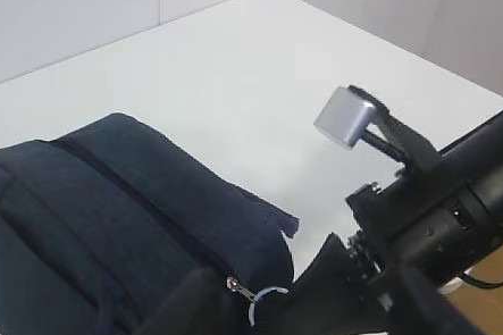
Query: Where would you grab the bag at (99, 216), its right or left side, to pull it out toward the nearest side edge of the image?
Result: Left.
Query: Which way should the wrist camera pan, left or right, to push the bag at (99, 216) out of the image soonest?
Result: Right.
